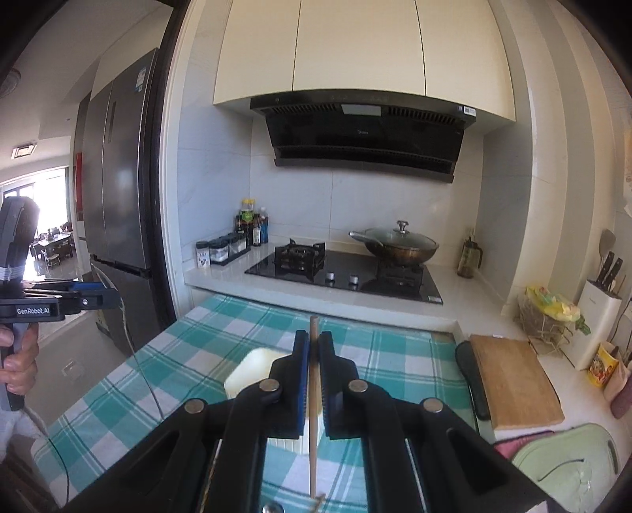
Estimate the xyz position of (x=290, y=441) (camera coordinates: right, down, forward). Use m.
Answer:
(-0.035, 0.277, 0.327)

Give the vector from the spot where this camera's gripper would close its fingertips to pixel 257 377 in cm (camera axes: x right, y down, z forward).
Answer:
(-10.0, 15.2, 27.4)

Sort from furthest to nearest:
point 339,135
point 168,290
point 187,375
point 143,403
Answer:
point 339,135 → point 168,290 → point 187,375 → point 143,403

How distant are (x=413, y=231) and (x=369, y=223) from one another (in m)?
0.231

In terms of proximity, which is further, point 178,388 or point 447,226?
point 447,226

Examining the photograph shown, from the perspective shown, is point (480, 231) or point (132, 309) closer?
point (480, 231)

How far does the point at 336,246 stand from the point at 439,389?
0.934 m

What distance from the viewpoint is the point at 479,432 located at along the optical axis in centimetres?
31.9

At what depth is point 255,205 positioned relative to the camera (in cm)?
132.9

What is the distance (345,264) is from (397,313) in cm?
41.9

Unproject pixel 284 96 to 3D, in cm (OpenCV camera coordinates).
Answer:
(-10.4, -68.1, 75.3)

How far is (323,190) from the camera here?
1211 mm

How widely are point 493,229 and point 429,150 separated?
44.5 cm

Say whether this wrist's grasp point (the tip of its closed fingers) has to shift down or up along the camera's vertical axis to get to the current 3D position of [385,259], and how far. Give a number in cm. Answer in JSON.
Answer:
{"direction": "up", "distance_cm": 8.9}

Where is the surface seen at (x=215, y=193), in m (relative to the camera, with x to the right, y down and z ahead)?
(-0.446, -0.367, 1.023)

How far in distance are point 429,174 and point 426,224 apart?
10.68 inches

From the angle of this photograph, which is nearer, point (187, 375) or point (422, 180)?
point (187, 375)

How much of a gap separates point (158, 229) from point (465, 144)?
144.7 cm

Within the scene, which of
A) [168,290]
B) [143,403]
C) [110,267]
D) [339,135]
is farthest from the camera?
[110,267]

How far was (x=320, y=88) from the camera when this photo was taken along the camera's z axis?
70.3cm

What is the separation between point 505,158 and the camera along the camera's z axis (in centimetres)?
67.3

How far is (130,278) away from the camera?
0.965 meters

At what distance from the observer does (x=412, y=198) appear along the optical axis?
1.101 metres

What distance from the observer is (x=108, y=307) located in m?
0.163

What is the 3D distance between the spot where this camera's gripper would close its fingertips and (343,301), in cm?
64.3

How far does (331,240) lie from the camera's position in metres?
1.290

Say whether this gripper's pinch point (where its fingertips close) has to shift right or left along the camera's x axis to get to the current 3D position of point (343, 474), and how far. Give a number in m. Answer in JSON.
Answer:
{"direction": "right", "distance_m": 0.052}
